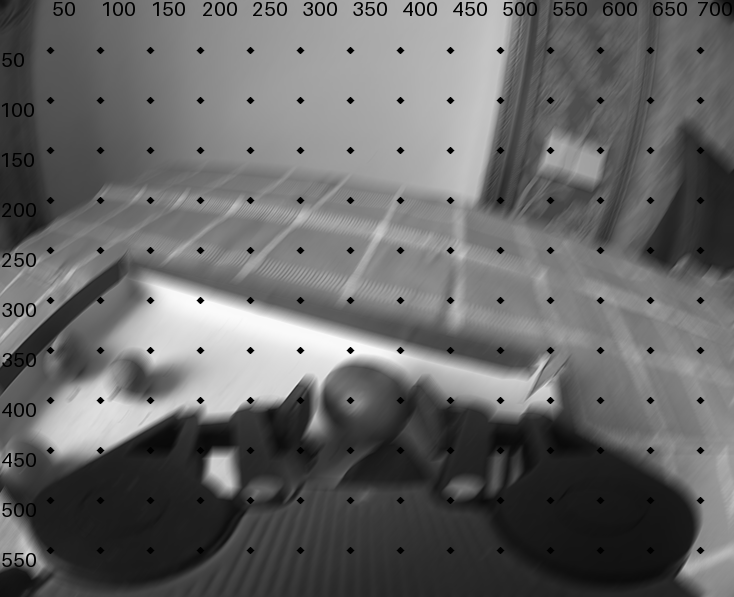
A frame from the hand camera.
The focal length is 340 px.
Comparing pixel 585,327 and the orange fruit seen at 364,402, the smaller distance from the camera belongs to the orange fruit seen at 364,402.
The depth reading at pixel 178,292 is 22.2 centimetres.
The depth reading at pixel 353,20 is 51.6 centimetres.
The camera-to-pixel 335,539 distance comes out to 4.4 centimetres.
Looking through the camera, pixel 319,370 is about 20.0 centimetres away.
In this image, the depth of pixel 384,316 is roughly 19.9 centimetres.
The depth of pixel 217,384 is 18.2 centimetres.
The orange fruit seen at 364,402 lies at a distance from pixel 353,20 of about 71.9 centimetres.
